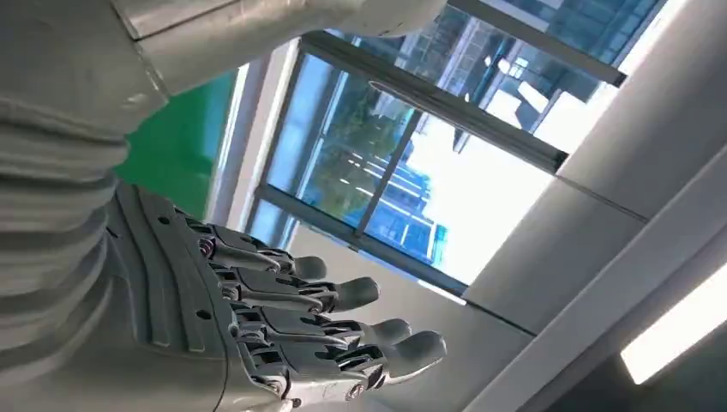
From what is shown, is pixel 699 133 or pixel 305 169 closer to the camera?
pixel 699 133

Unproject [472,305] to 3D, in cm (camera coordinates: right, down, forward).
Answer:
(98.8, 89.5, 339.8)

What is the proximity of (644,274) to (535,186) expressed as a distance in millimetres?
1028

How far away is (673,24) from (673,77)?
317 mm

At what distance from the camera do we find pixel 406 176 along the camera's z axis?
324.1 centimetres

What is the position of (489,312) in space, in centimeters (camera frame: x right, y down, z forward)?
(114.0, 94.6, 337.9)

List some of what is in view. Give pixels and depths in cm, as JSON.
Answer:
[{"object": "ceiling light strip", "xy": [677, 336], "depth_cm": 170.4}]

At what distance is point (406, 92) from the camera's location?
290.5 centimetres

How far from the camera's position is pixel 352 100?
3079 mm

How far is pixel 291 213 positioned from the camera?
358.5 cm

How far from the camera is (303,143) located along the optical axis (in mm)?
3339

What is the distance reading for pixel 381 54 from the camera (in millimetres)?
2869

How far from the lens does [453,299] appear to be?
11.161ft

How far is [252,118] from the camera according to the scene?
2.949 metres

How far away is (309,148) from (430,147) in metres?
1.085

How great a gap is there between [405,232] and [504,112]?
1.335 m
